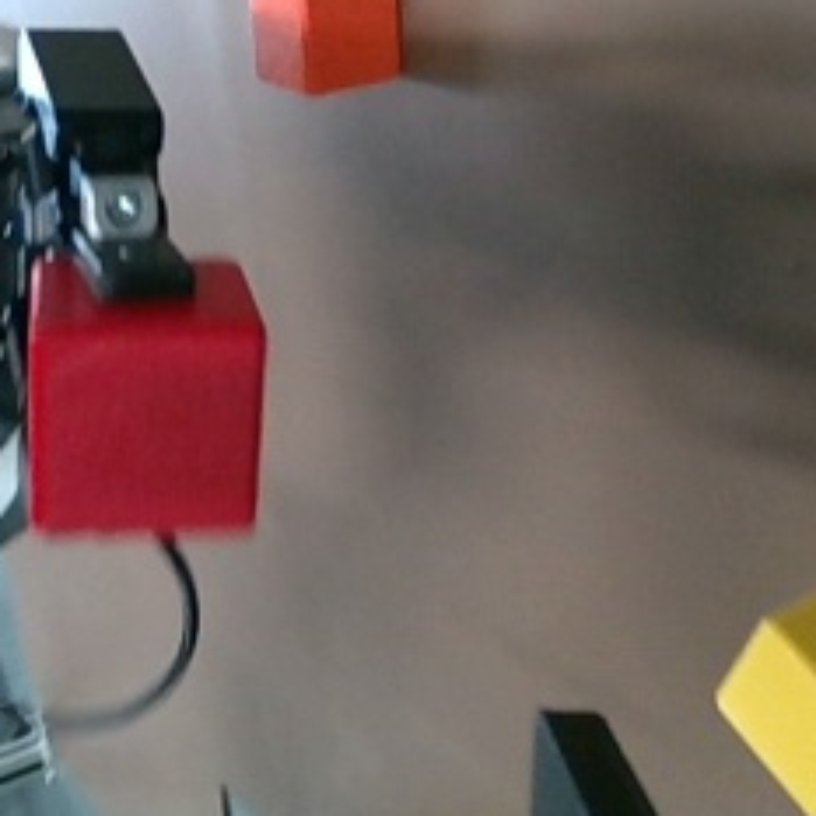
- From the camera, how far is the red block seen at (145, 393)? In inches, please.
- About 13.7 in.
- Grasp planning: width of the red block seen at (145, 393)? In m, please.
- About 0.059 m.
